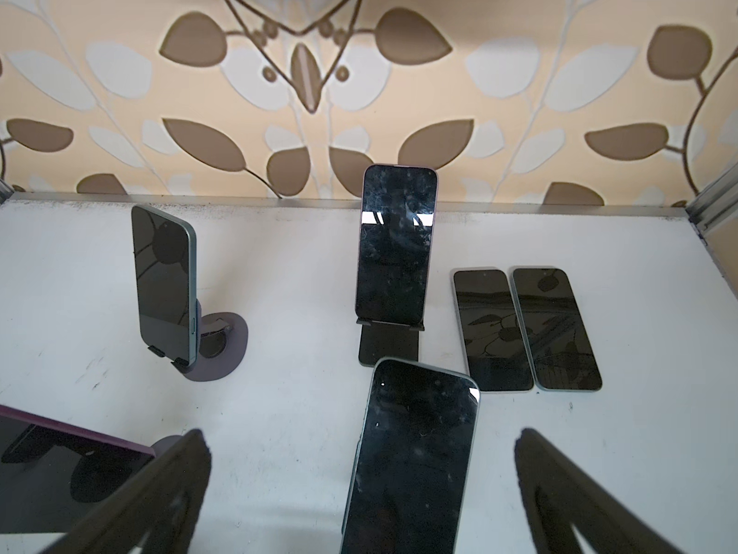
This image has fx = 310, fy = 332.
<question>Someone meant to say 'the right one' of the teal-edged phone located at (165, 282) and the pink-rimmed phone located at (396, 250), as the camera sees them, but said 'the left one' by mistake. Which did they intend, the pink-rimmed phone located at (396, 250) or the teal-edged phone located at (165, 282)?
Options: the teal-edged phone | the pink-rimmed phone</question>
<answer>the pink-rimmed phone</answer>
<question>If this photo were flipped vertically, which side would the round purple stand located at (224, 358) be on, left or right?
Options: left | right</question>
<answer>left</answer>
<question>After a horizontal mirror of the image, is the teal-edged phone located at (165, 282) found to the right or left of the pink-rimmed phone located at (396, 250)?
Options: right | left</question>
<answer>right</answer>
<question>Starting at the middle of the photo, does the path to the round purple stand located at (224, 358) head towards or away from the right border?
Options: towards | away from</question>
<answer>away from</answer>
